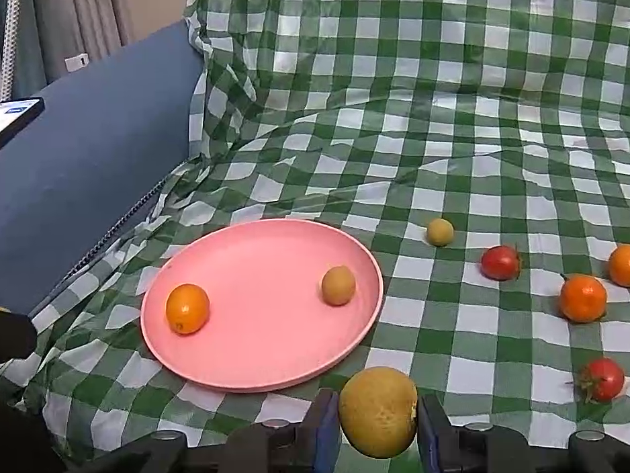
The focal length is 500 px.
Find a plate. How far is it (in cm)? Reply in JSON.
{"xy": [264, 354], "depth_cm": 38.0}
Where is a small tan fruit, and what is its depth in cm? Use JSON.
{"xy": [440, 231], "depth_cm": 48.4}
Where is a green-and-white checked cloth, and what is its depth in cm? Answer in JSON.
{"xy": [520, 139], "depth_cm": 63.6}
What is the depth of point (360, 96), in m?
0.69
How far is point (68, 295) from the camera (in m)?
0.39
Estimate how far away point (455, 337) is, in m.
0.39
